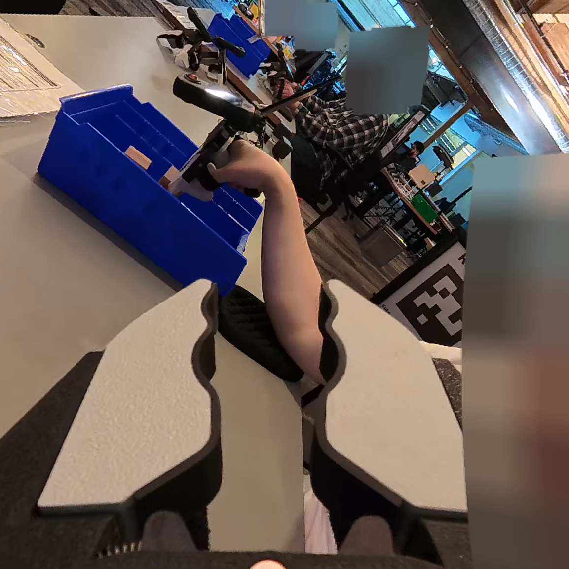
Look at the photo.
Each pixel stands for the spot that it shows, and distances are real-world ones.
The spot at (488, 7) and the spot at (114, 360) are 669 centimeters apart.
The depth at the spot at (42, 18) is 88 centimeters.
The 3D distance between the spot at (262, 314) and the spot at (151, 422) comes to 57 centimeters.
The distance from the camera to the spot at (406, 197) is 473 centimeters.
